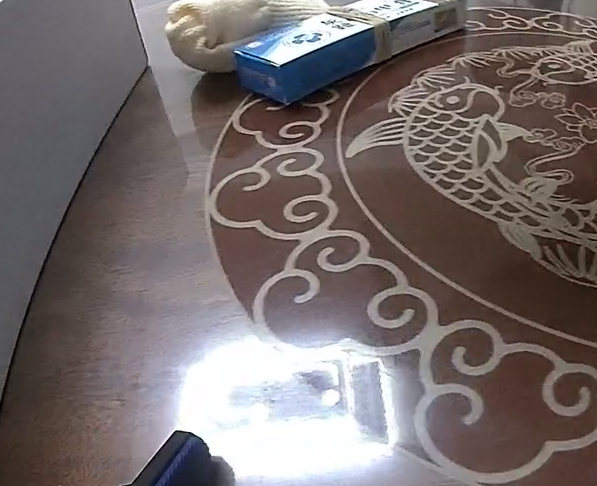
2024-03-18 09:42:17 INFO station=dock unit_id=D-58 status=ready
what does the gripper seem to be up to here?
it seems to be moving over the table, maybe to pick something up, but it isn't holding anything that i can see.
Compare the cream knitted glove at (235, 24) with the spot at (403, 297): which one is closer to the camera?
the spot at (403, 297)
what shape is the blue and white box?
a long rectangular box
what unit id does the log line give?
D-58
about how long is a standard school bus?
a full-size school bus is usually around 35 to 40 feet long, or about 11 to 12 metres.
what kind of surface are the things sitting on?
a glossy brown wood-look tabletop
